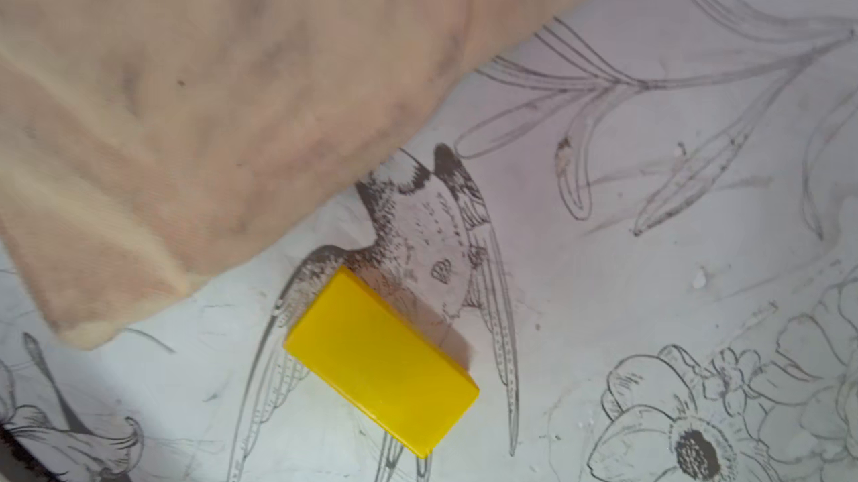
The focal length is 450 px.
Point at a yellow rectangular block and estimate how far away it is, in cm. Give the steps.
Pixel: (349, 340)
Edges: (310, 304), (455, 422)
Apparent size = √((455 - 310)² + (422 - 304)²) = 187 px
Real size ≈ 6.0 cm
Distance from the camera = focal length × real size / apparent size = 450 × 6.0 / 187 = 14.4 cm
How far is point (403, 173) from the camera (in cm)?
15.1
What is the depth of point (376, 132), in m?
0.14
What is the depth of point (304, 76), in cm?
13.5
